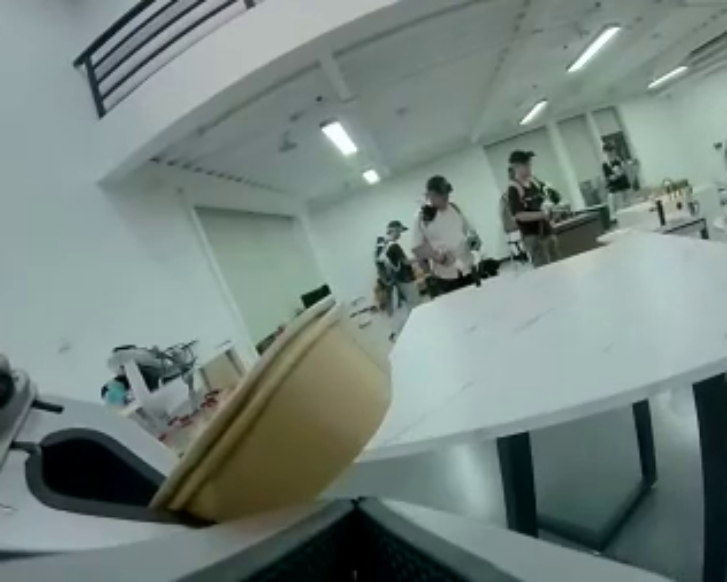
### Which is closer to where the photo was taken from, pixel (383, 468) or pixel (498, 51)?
pixel (383, 468)

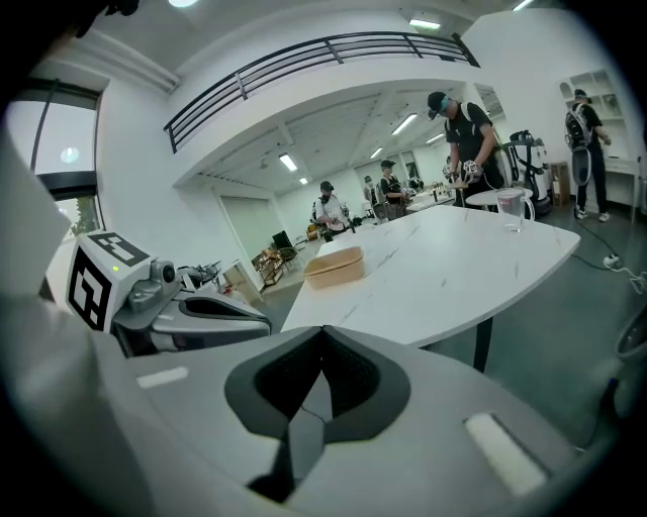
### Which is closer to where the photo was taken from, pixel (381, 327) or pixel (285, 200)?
pixel (381, 327)

